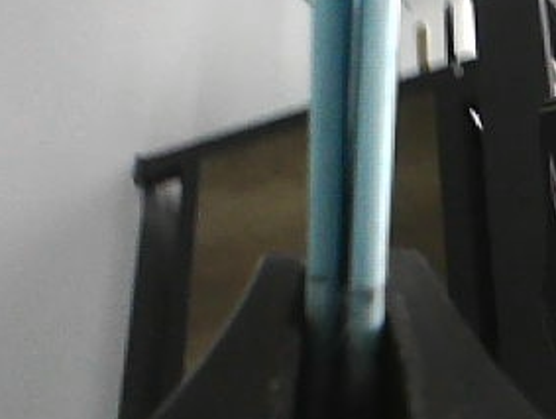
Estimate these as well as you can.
[request] Depth of point [242, 181] from the viewer? Measure in m. Reply in plain English.
[reply] 1.46 m or so.
[request] Depth estimate for point [42, 280], please. Measure in m. Reply in plain English.
[reply] It's 1.36 m away.
[request] Estimate the distance from the camera to point [126, 237]. Measure in m. Reply in plain English.
[reply] Depth: 1.50 m.
[request] What's the camera depth reading for point [203, 73]? Measure in m. Reply in plain English.
[reply] Roughly 1.70 m from the viewpoint.
[request] What's the distance to point [122, 213] from the camera position? Measure in m. Reply in plain English.
[reply] I'd say 1.49 m.
[request] Compute the depth of point [358, 341] in camera coordinates. Measure in m. Reply in plain English.
[reply] Maybe 0.10 m.
